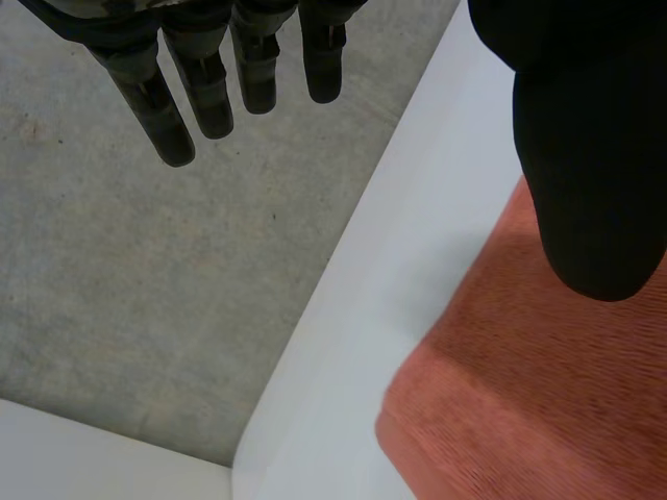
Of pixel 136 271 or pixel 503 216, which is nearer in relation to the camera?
pixel 503 216

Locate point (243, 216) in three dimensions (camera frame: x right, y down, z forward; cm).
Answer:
(-12.6, -5.2, 56.5)

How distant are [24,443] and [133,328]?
16.5 centimetres

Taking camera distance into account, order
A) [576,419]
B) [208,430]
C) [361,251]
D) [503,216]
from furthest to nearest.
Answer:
[208,430] > [361,251] > [503,216] > [576,419]

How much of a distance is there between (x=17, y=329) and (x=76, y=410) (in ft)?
0.432

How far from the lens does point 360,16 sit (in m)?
0.570

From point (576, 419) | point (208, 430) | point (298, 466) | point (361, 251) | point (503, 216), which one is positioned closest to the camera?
point (576, 419)

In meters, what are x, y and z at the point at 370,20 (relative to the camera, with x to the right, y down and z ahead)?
(0.051, -0.330, 0.574)

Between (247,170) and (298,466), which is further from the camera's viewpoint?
(247,170)

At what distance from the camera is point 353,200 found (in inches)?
23.70

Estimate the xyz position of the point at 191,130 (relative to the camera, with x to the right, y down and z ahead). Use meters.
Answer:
(-0.188, -0.161, 0.534)

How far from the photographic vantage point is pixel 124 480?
467 mm

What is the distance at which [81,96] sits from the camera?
0.497m

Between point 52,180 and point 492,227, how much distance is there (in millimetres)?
512

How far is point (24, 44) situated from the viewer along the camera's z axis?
18.71 inches

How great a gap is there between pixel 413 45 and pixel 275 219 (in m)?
0.325

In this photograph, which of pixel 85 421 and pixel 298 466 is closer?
pixel 298 466

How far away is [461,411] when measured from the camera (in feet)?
0.737

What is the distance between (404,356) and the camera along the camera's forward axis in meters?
0.306

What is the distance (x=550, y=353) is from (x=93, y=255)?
20.94 inches

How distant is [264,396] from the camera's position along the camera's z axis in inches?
23.18

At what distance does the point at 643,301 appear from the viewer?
162mm

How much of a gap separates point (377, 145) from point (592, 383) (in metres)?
0.486
